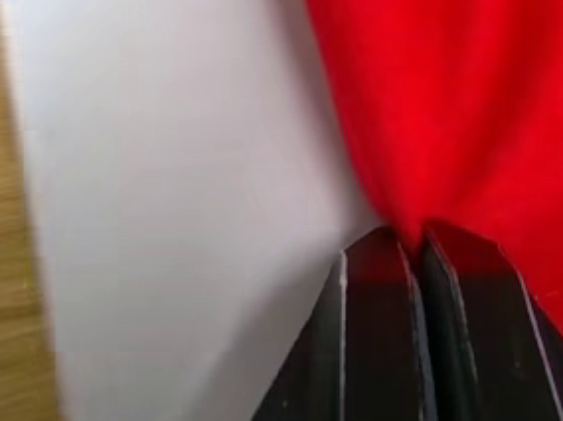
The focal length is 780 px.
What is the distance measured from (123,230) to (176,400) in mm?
22

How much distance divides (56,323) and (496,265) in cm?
5.1

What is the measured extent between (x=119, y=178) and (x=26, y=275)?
0.052 feet

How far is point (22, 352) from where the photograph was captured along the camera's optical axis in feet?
0.306

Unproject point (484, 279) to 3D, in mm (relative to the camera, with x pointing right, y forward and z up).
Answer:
(20, 75, -7)

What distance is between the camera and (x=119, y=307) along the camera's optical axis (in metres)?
0.095

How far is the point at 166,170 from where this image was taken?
0.100 m

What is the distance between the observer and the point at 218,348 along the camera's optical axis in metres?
0.094

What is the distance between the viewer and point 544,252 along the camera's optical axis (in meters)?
0.097

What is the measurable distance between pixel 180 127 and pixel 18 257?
0.082 ft

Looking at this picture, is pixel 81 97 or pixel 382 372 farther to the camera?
pixel 81 97

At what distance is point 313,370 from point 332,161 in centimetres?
3.7

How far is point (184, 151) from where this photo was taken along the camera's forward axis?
3.97 inches

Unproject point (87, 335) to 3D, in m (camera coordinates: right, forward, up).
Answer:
(-0.022, 0.094, -0.014)

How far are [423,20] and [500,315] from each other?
48mm

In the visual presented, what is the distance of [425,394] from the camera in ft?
0.214

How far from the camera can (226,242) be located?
9.8 centimetres

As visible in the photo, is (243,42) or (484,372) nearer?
(484,372)

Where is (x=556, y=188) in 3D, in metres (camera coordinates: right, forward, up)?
(0.036, 0.098, 0.003)

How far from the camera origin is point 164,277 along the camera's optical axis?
9.6 cm
